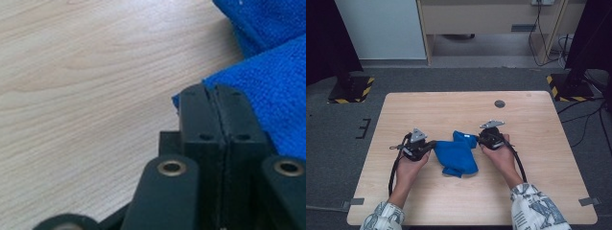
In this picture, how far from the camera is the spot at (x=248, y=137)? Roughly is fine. 0.08 metres
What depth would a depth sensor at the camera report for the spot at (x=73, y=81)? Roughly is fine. 0.19 metres
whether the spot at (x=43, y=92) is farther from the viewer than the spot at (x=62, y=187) yes
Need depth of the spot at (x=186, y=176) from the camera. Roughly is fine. 0.07 metres
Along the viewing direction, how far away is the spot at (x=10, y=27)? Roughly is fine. 0.22 metres
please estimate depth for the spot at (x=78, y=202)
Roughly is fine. 0.16 metres
